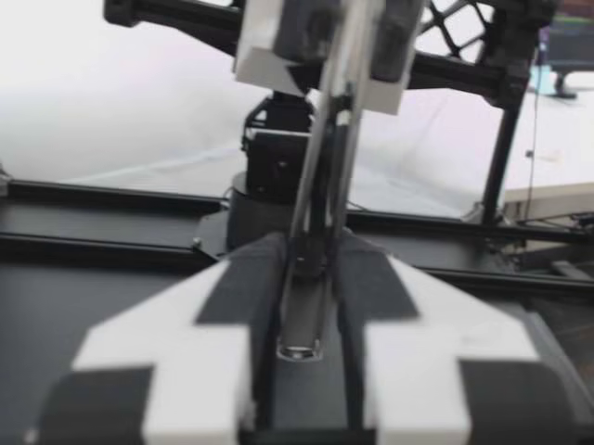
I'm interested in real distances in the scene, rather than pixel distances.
distance between the spot at pixel (376, 146) and the spot at pixel (471, 280):
39.6 cm
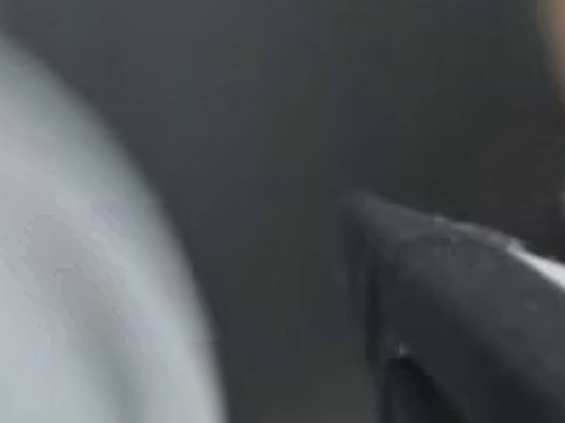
distance between the spot at pixel (157, 383) and the spot at pixel (258, 295):
4.1 cm
